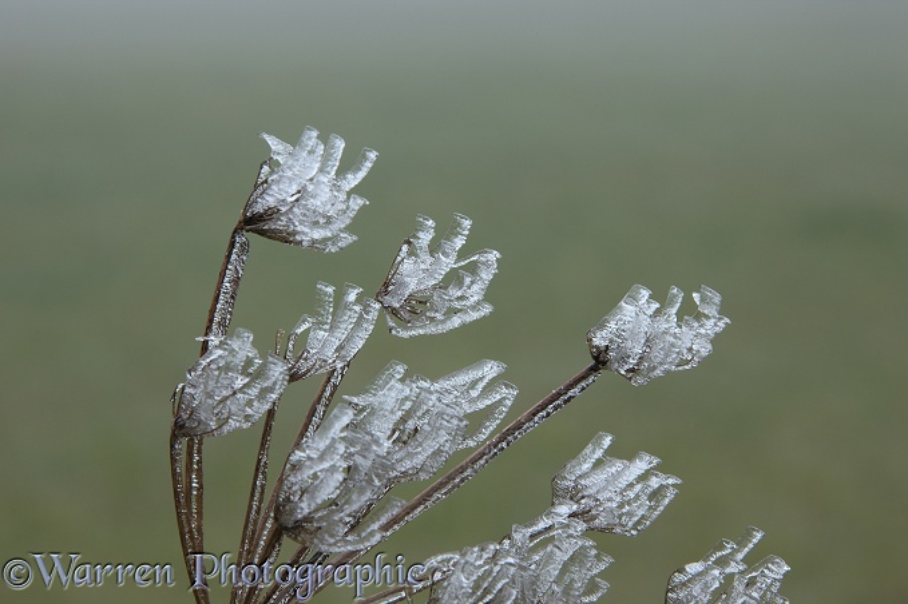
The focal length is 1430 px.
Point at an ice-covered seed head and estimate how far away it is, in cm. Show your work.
Pixel: (655, 334)
Opposite edges: (590, 350), (725, 317)
Span in the image = sqrt((725 - 590)**2 + (350 - 317)**2) = 139 px
Physical span ~ 1.5 cm
Distance from the camera = focal length * physical span / span in the image = 1430 * 1.5 / 139 = 15.4 cm
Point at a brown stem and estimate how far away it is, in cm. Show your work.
Pixel: (194, 444)
Opposite edges: (197, 601), (240, 222)
Span in the image = sqrt((240 - 197)**2 + (601 - 222)**2) = 381 px
Physical span ~ 4.1 cm
Distance from the camera = focal length * physical span / span in the image = 1430 * 4.1 / 381 = 15.4 cm
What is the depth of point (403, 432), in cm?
14.3
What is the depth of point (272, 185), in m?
0.15
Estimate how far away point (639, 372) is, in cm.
15.9
